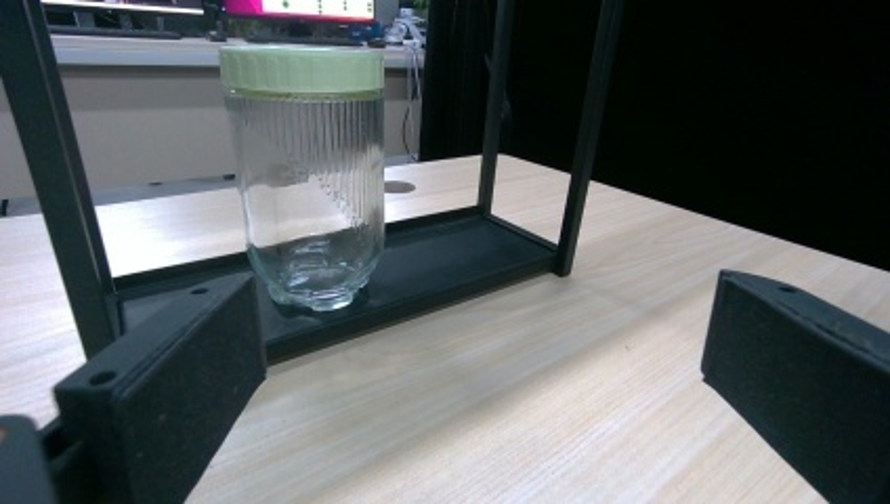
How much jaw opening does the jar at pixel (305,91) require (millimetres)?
73 millimetres
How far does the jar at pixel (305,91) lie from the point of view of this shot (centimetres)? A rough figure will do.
20 centimetres
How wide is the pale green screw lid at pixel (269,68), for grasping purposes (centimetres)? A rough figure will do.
2 centimetres
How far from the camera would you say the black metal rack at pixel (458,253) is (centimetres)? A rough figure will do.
35 centimetres
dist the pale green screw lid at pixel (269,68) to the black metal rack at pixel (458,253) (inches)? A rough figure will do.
8 inches
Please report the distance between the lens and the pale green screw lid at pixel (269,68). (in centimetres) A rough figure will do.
20 centimetres
